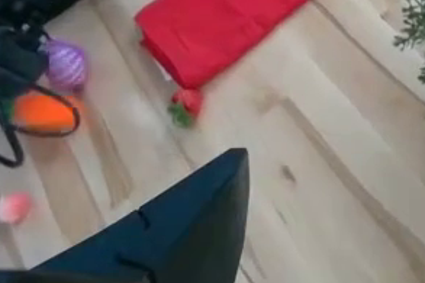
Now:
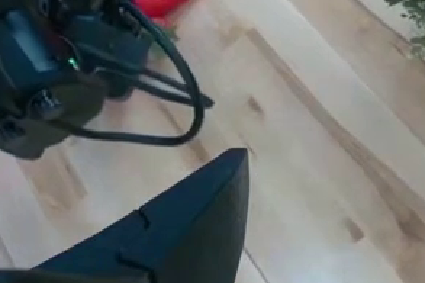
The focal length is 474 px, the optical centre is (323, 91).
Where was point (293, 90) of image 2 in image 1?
[326, 159]
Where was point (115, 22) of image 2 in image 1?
moved
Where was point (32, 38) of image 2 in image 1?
moved
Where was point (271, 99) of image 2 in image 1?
[304, 167]
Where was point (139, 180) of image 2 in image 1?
hidden
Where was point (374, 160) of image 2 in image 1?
[406, 232]
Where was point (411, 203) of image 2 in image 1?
out of view
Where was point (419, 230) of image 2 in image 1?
out of view
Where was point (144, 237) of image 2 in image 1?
on the gripper
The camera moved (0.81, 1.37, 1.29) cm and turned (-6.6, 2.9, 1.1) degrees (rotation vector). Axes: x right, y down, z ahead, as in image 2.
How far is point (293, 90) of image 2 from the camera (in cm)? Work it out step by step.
In image 1: (326, 159)
Lens distortion: small
With the camera's turn undone = (326, 159) rotated by (6.6, -2.9, -1.1) degrees = (303, 104)
Disparity in y = 104 − 90 = 14 px
Pixels from centre = 104 − 91 = 13 px
Depth = (focal length × move down − pixels from centre × move ahead) / disparity = (474 × 1.37 − 13 × 1.29) / 14 = (649.38 − 16.77) / 14 = 632.61 / 14 = 45.2 cm
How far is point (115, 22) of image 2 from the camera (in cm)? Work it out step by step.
In image 1: it moved, so can't triangulate
Depth by eye ≈ 36.8 cm
